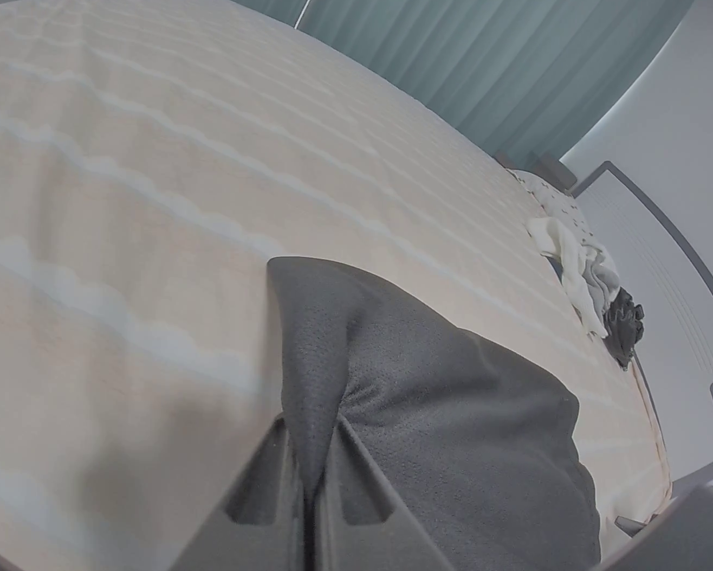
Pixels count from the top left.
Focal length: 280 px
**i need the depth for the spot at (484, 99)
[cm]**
130.6 centimetres.

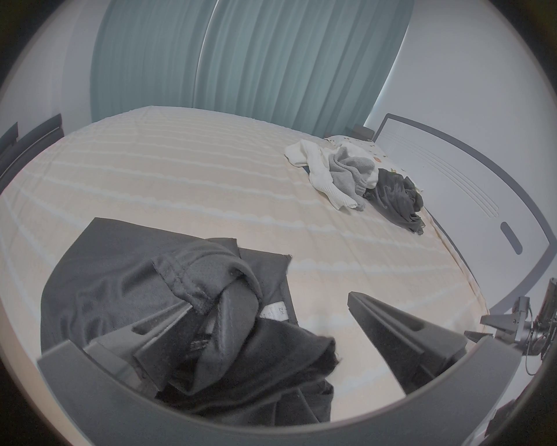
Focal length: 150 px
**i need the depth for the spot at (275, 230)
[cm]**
23.1 centimetres.

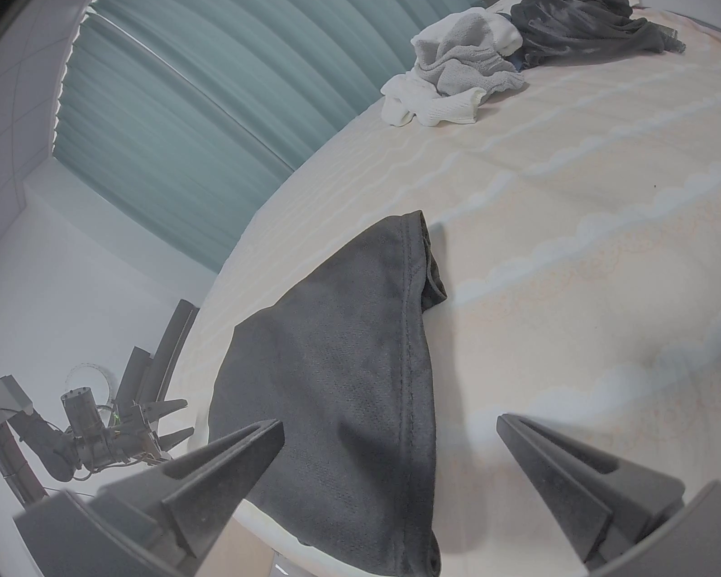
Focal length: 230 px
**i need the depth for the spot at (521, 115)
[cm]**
17.9 centimetres.

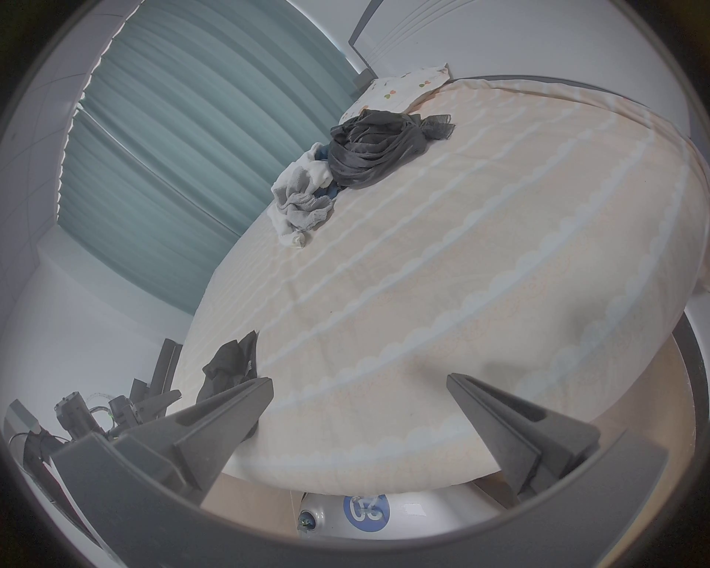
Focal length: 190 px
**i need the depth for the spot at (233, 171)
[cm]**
126.0 centimetres.

